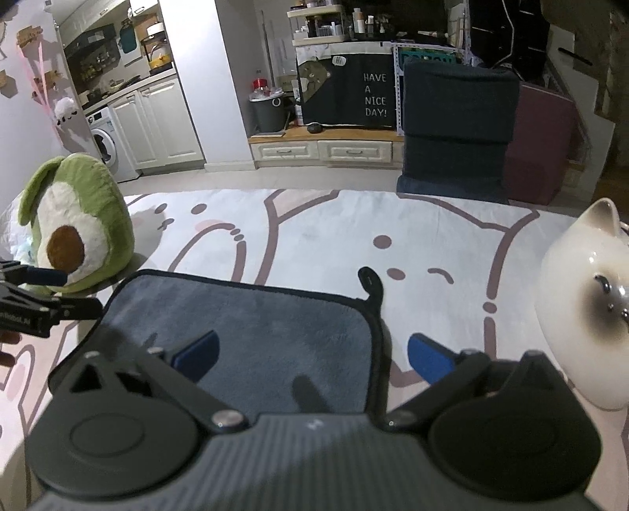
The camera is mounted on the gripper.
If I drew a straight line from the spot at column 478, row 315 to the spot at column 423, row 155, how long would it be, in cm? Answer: 80.4 cm
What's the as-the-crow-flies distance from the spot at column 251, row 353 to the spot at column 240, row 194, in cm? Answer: 25.7 cm
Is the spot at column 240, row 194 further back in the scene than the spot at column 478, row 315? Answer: yes
